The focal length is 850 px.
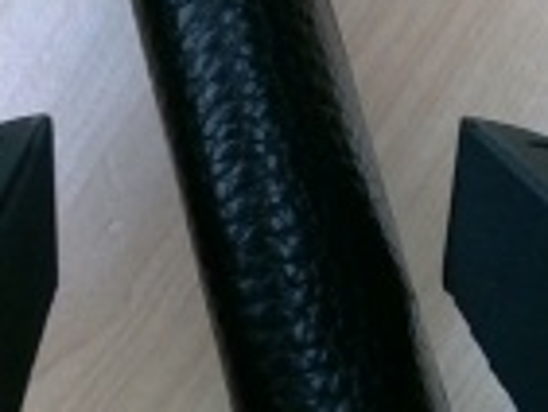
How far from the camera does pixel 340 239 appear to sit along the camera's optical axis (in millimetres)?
86

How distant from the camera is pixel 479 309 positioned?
0.101 meters

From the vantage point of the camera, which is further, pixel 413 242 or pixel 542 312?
pixel 413 242

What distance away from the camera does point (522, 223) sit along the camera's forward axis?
9.1 centimetres

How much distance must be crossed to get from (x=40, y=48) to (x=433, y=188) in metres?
0.093

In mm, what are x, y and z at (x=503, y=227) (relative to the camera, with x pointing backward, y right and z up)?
(-95, 24, -2)

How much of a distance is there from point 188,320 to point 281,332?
0.103m

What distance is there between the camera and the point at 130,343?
0.611 feet

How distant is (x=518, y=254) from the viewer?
9.2 cm

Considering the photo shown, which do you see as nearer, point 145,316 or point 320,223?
point 320,223

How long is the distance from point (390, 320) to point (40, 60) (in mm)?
129

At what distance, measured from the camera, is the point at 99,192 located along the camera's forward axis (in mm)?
187

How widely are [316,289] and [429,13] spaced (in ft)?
0.361

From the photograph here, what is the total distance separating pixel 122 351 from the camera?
18.7 cm

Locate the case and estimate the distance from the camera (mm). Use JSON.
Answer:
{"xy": [266, 149], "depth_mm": 86}

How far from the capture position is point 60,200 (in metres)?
0.188

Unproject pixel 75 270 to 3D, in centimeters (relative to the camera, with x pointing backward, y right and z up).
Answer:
(-18.8, -4.5, -1.4)
